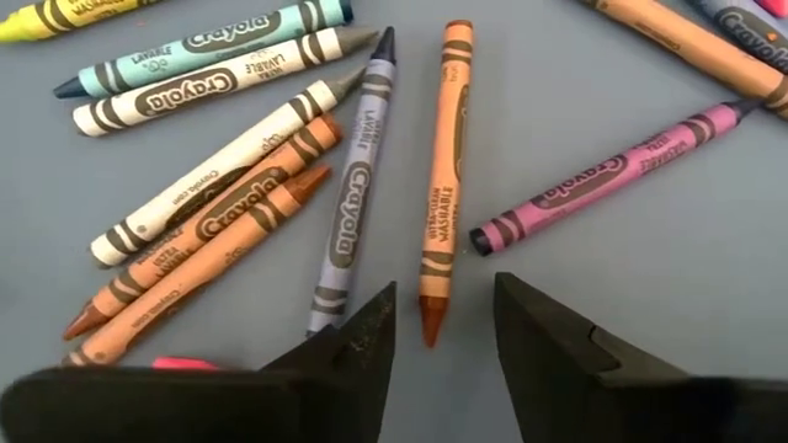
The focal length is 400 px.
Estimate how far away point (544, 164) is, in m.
0.114
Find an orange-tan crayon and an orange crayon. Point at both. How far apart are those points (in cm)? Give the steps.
Orange-tan crayon: pixel (318, 137), depth: about 11.1 cm
Orange crayon: pixel (223, 251), depth: about 10.6 cm
Gap in the image plane: about 4.0 cm
Depth gap = 11.1 - 10.6 = 0.5 cm
Total distance = sqrt(gap in the image plane^2 + depth gap^2) = sqrt(4.0^2 + 0.5^2) = 4.0 cm
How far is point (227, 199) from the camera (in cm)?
10.8
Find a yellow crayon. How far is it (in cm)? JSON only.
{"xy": [44, 22], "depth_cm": 11.6}
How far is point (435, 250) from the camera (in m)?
0.105
